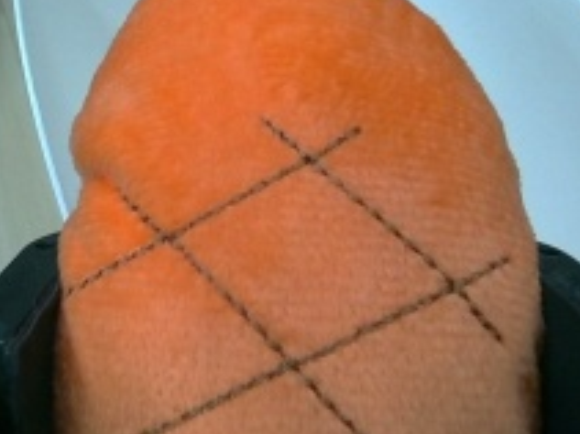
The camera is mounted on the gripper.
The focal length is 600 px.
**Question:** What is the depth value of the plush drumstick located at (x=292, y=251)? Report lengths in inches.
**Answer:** 2.7 inches.

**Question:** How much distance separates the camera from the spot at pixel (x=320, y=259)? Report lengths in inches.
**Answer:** 2.7 inches, roughly.

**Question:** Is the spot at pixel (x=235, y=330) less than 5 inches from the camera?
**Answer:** Yes

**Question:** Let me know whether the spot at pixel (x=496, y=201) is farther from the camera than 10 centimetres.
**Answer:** No

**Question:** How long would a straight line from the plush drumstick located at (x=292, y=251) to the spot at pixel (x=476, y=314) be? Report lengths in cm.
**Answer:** Approximately 2.3 centimetres.

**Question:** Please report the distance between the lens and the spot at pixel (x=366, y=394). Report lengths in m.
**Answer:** Approximately 0.066 metres.

